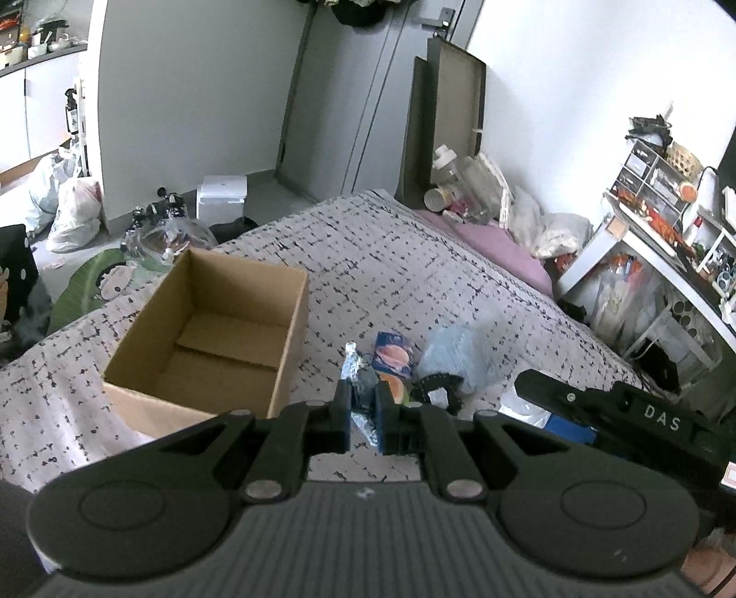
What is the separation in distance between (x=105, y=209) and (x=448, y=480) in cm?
142.6

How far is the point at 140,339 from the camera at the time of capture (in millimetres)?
271

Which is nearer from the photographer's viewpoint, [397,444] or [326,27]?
[397,444]

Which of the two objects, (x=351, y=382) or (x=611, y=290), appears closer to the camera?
(x=351, y=382)

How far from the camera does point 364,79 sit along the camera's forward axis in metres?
1.121

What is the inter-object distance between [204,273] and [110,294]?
31.50 inches

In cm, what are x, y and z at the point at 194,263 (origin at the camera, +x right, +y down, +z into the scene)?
(-19.8, -5.1, 36.2)

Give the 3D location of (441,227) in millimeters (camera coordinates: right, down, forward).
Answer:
(170, -177, 728)

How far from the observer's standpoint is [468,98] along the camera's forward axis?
2.856ft

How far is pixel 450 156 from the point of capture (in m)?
0.761

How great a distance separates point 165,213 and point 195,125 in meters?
0.374

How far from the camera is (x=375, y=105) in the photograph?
115.2 cm

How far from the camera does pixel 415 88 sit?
0.673 meters

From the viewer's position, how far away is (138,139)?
3.063 feet

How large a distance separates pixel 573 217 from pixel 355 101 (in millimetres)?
922

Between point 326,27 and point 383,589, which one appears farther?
point 326,27

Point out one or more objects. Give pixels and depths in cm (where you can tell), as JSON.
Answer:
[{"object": "open cardboard box", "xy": [207, 331], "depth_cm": 37.8}, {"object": "bedspread", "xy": [414, 258], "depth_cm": 58.7}, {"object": "thin silvery foil packet", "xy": [357, 391]}]

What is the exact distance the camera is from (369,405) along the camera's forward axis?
0.399 ft
